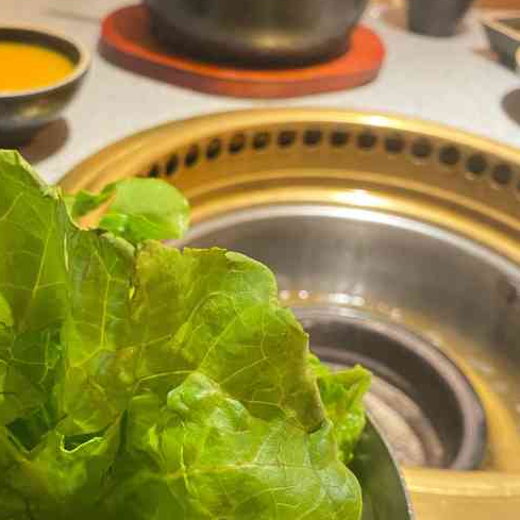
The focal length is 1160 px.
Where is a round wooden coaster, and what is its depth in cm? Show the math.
Pixel: (224, 78)
Opposite edges: (99, 48), (375, 76)
Size in the image = sqrt((375 - 99)^2 + (76 - 48)^2) = 277 px
Actual size ≈ 18.2 cm
Depth = focal length * actual size / size in the image = 1160 * 18.2 / 277 = 76.2 cm
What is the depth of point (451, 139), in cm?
71.3
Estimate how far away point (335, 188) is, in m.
0.76
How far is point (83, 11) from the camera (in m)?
0.85
